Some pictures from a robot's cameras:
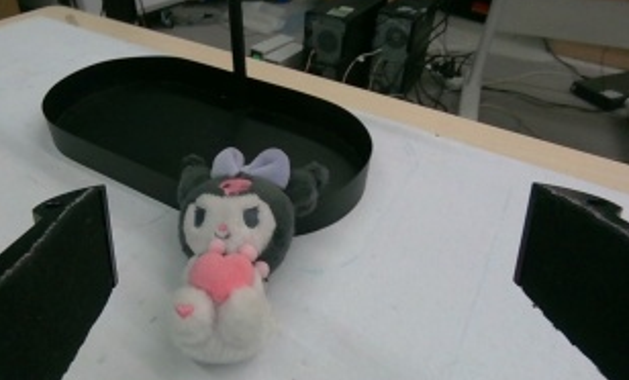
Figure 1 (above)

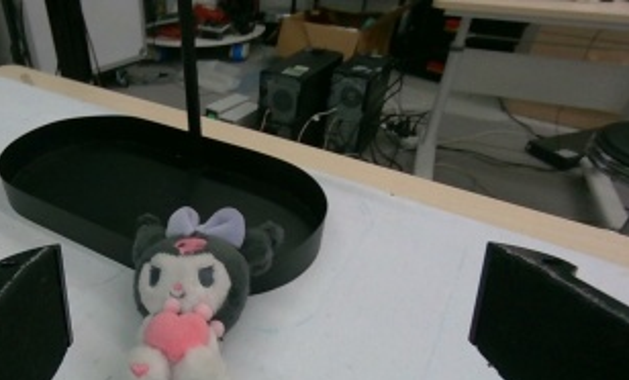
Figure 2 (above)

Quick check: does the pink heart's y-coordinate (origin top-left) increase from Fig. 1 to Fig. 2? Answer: Yes
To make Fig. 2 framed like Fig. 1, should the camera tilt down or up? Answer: Down
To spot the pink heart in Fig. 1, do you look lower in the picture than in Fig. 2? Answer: No
